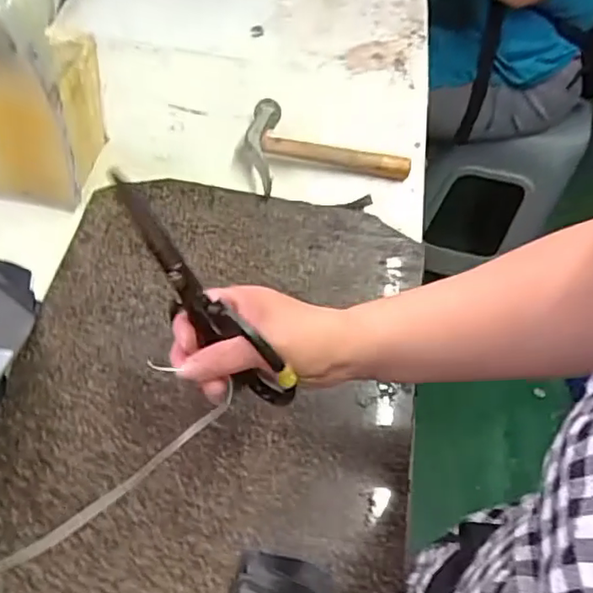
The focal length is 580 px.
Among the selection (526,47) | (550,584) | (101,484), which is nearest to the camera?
(550,584)

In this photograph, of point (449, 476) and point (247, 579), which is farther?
point (449, 476)

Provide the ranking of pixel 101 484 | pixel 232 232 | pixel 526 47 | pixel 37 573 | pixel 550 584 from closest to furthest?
pixel 550 584, pixel 37 573, pixel 101 484, pixel 232 232, pixel 526 47

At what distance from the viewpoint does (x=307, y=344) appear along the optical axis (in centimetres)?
37.7

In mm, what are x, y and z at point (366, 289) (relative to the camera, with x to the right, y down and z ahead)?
(65, -5, 574)

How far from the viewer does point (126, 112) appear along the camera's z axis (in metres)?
0.91

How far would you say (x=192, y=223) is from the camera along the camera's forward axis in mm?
594

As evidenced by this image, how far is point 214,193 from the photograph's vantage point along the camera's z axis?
24.37 inches

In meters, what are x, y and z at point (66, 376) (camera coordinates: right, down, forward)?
(-0.197, 0.068, 0.472)

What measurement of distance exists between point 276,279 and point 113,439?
0.22 metres

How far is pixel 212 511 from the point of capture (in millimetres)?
424

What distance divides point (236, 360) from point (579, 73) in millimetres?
1023

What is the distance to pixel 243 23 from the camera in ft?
3.05

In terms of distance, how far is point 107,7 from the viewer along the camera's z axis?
95.7 cm

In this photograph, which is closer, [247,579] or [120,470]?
[247,579]

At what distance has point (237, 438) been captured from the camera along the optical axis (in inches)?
18.24

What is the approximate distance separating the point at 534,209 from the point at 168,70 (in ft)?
2.98

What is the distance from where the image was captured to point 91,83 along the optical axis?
59.1 cm

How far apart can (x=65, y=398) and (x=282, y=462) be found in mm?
188

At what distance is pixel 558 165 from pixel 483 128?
223 millimetres

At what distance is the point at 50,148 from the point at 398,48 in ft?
1.84

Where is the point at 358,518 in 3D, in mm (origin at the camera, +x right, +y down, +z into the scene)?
(47, 171, 437)

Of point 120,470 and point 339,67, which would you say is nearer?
point 120,470
